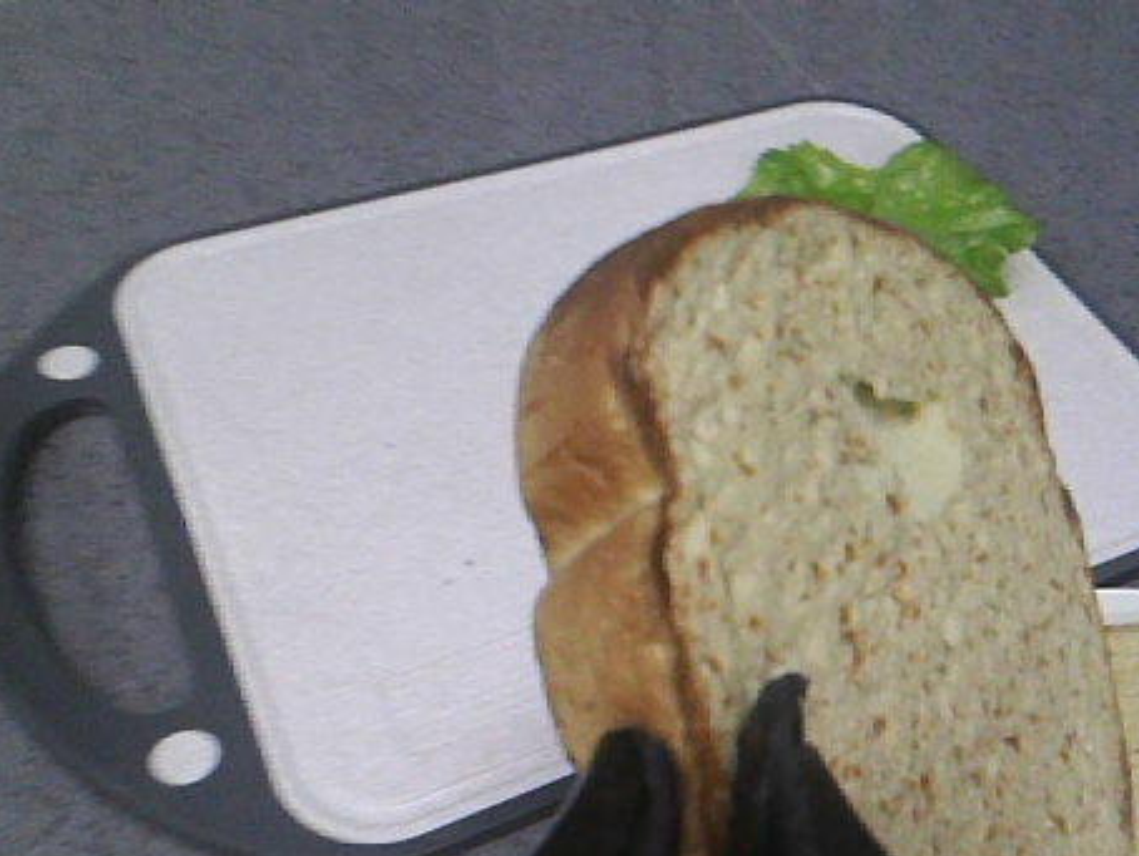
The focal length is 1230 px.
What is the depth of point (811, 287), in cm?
14.9
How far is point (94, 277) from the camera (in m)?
0.42
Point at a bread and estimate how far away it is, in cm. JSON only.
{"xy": [781, 438], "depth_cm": 13.9}
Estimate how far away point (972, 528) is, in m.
0.16
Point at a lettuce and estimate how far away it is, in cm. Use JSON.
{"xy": [927, 189], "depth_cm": 43.4}
